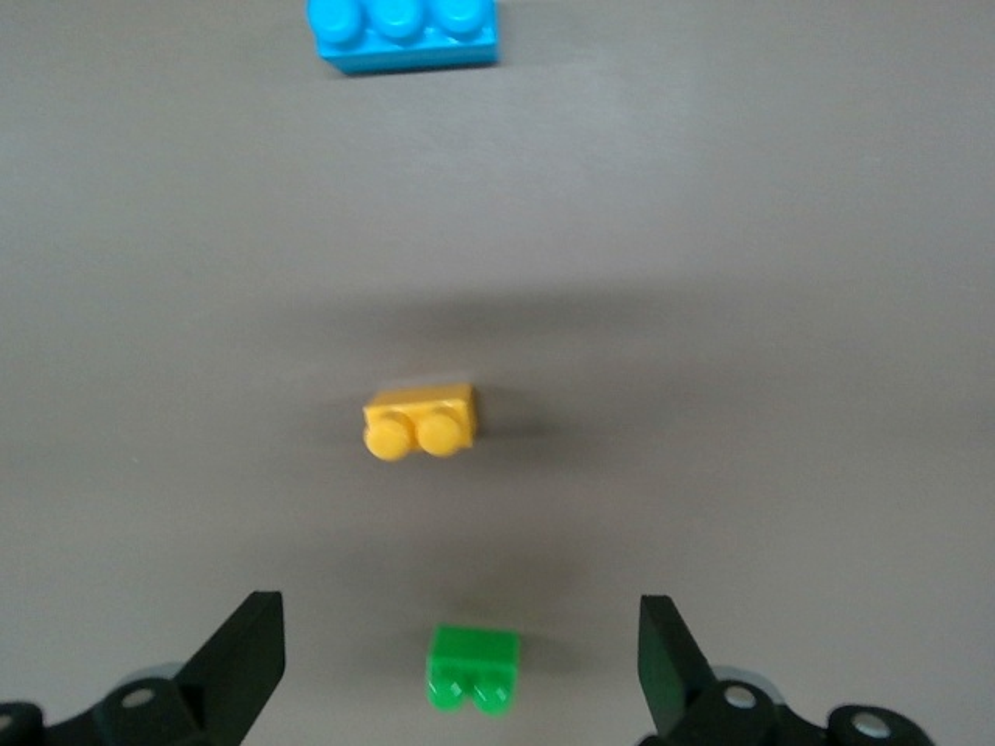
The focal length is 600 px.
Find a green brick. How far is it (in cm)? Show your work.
Location: (473, 669)
Edges: (426, 665), (517, 674)
Size in pixels = sqrt((517 - 426)^2 + (674 - 665)^2) = 91 px
Physical size ≈ 6.4 cm
Distance from the camera = focal length * physical size / size in pixels = 600 * 6.4 / 91 = 42.2 cm
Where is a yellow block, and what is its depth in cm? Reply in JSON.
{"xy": [420, 423], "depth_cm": 36.4}
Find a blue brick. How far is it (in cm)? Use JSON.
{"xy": [404, 31], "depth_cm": 29.8}
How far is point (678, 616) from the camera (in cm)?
13.8
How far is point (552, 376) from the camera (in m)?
0.398
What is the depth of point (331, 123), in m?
0.358
